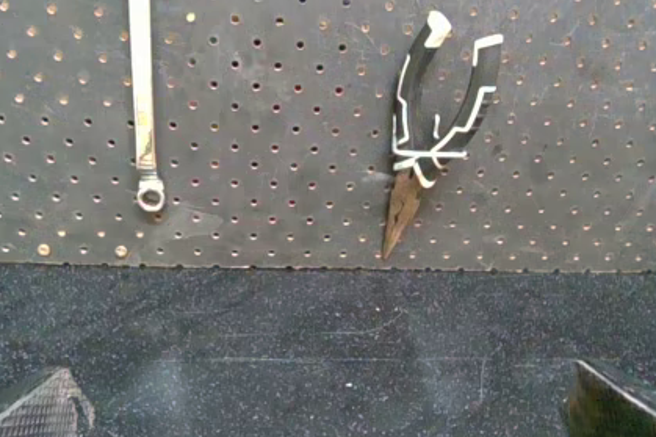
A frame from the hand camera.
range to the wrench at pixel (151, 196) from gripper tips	272 millimetres
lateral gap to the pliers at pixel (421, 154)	57 millimetres to the right
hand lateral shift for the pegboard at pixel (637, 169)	218 millimetres to the right
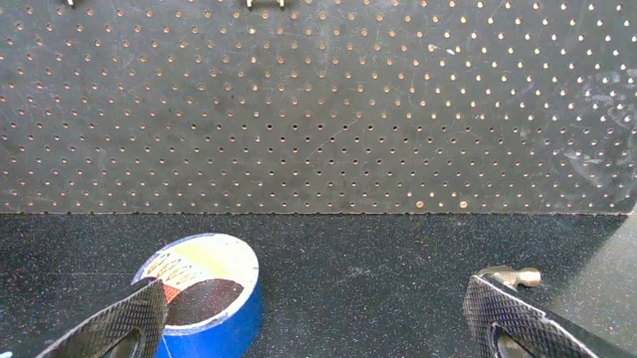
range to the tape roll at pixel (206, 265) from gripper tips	198 millimetres
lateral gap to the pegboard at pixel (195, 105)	124 millimetres to the left
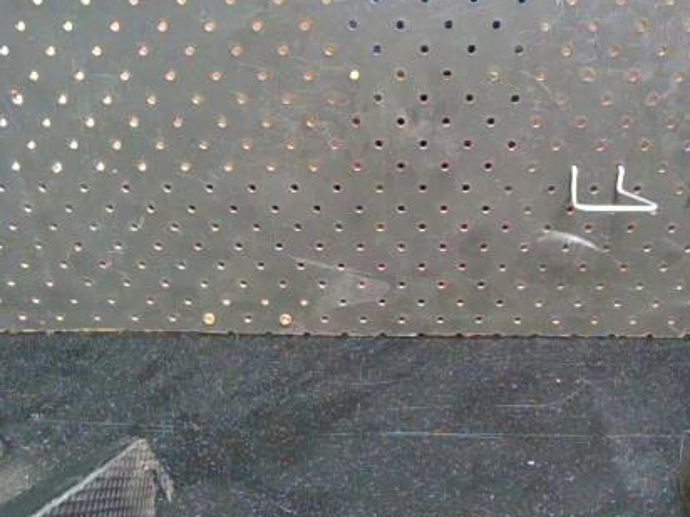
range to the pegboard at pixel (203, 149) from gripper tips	277 millimetres
